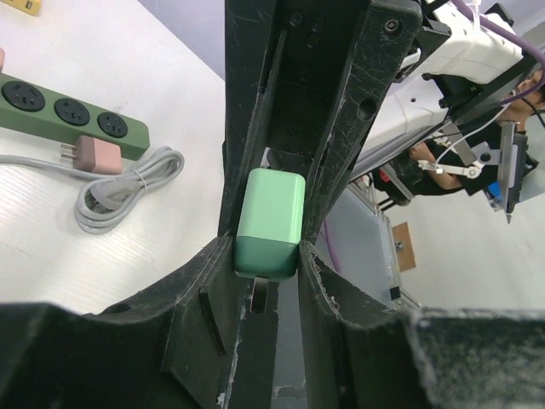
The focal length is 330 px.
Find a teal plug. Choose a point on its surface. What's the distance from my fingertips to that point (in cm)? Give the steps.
Where the fingertips would meet: at (265, 244), depth ≈ 15.0 cm
Teal plug: at (271, 216), depth ≈ 13.6 cm
Forward = object depth − fingertip depth = 13.6 − 15.0 = -1.4 cm
Right of the fingertips ≈ 0.3 cm
Down from the fingertips ≈ -1.2 cm
Straight-line distance = √(forward² + right² + down²) = √((-1.4)² + 0.3² + (-1.2)²) = 1.9 cm
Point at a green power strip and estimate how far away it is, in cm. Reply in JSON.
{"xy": [32, 110], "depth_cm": 33.4}
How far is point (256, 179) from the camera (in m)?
0.144
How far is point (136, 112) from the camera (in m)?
0.479
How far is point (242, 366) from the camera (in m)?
0.410
